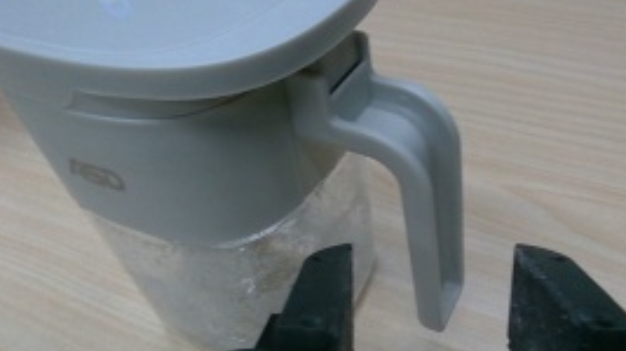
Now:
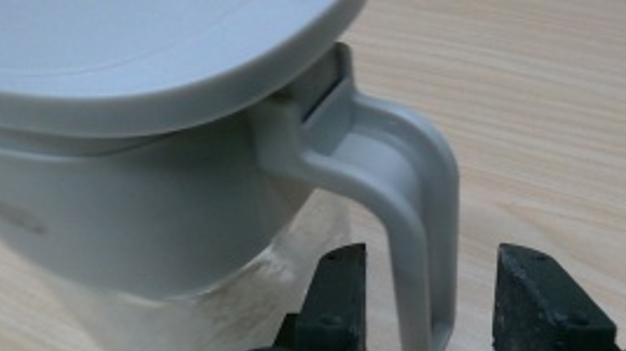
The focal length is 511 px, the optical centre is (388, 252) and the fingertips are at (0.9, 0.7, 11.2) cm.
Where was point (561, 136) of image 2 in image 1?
[565, 125]
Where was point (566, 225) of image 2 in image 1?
[568, 204]
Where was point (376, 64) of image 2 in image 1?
[394, 65]
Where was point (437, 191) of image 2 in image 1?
[442, 152]
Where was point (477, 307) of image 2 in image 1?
[486, 276]
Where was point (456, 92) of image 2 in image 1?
[466, 88]
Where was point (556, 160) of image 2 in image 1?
[560, 146]
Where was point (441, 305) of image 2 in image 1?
[450, 263]
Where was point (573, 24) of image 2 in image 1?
[578, 23]
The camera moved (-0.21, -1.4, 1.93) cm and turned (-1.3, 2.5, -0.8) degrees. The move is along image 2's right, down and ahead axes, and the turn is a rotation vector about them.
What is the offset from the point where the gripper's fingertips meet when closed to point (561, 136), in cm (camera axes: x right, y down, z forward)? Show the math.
Match in image 1: (565, 125)
Lens distortion: small
With the camera's turn undone = (565, 125) rotated by (1.3, -2.5, 0.8) degrees = (543, 117)
Disparity in y = 117 - 136 = -19 px
Pixels from centre = 117 - 252 = -135 px
Depth = (focal length × move down - pixels from centre × move ahead) / disparity = (511 × (-1.4) - (-135) × 1.93) / (-19) = (-715.4 - (-260.55)) / (-19) = -454.85 / (-19) = 23.9 cm
Right of the camera = (x - centre x) × depth / focal length = (561 - 388) × 23.9 / 511 = 8.1 cm
Down from the camera = (y - centre y) × depth / focal length = (136 - 252) × 23.9 / 511 = -5.4 cm
Offset = (right, down, depth) - fingertips = (8.1, -5.4, 23.9) - (0.9, 0.7, 11.2) = (7.2, -6.1, 12.7) cm
Is that point where the fingertips would close? no
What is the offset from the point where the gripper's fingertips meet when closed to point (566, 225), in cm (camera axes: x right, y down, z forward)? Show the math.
Match in image 1: (568, 204)
Lens distortion: small
With the camera's turn undone = (568, 204) rotated by (1.3, -2.5, 0.8) degrees = (544, 195)
Disparity in y = 195 - 225 = -30 px
Pixels from centre = 195 - 252 = -57 px
Depth = (focal length × move down - pixels from centre × move ahead) / disparity = (511 × (-1.4) - (-57) × 1.93) / (-30) = (-715.4 - (-110.01)) / (-30) = -605.39 / (-30) = 20.2 cm
Right of the camera = (x - centre x) × depth / focal length = (566 - 388) × 20.2 / 511 = 7.0 cm
Down from the camera = (y - centre y) × depth / focal length = (225 - 252) × 20.2 / 511 = -1.1 cm
Offset = (right, down, depth) - fingertips = (7.0, -1.1, 20.2) - (0.9, 0.7, 11.2) = (6.1, -1.8, 9.0) cm
Is that point where the fingertips would close? no
